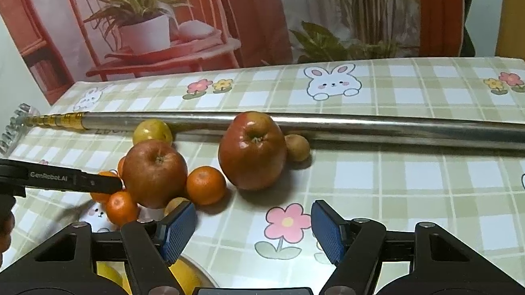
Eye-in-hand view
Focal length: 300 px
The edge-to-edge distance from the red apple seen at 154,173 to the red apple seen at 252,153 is 3cm.
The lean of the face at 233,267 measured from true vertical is 90 deg.
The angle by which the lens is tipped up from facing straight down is 47 deg.
